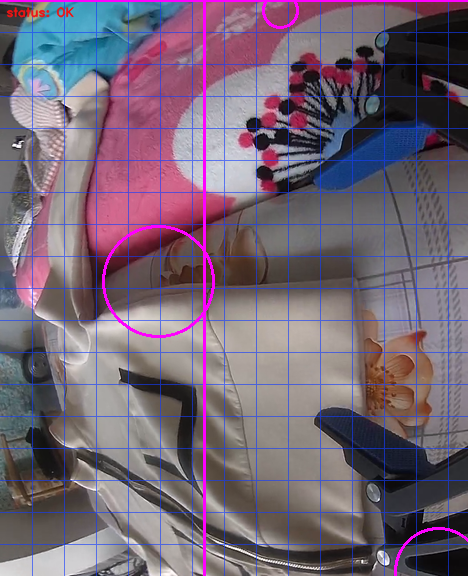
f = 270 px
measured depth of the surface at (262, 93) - 135 millimetres
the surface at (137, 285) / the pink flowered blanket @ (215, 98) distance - 175 millimetres
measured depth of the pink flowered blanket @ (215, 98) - 157 millimetres
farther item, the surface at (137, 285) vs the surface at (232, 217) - the surface at (137, 285)
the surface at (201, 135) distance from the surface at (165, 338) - 161 millimetres
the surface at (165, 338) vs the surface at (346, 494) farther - the surface at (165, 338)
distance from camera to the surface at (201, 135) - 168 millimetres
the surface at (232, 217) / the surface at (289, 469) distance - 181 millimetres
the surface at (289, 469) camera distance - 154 millimetres
